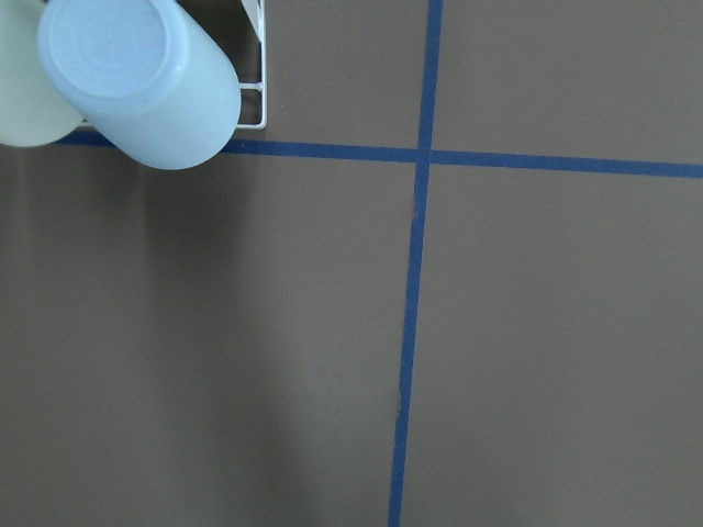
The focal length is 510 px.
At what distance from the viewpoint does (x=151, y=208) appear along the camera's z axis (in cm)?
35.8

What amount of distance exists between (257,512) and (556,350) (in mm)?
269

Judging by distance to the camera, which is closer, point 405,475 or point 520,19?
point 520,19

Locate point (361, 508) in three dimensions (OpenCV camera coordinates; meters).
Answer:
(0.007, 0.200, 0.411)

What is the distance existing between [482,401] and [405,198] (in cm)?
17.2

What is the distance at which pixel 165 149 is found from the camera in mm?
239

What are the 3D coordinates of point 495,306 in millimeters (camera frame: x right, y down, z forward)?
(109, 34, 388)

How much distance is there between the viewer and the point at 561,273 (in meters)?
0.39

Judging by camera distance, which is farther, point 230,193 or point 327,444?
point 327,444

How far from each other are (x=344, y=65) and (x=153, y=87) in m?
0.18

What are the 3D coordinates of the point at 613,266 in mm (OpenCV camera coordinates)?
(199, 3, 388)

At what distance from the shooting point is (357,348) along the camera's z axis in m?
0.39

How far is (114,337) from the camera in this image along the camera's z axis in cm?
37.3

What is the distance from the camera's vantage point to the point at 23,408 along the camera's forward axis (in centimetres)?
37.8

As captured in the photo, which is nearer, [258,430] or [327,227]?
[327,227]

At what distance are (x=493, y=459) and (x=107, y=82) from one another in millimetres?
378

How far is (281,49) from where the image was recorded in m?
0.34

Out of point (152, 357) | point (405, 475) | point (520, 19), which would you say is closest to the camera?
point (520, 19)

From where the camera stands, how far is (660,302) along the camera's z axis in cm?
39.6

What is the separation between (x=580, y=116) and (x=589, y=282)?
0.12m

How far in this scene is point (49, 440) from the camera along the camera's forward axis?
15.12 inches

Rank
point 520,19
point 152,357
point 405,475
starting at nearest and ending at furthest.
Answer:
point 520,19 < point 152,357 < point 405,475

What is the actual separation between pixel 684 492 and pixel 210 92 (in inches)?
19.00
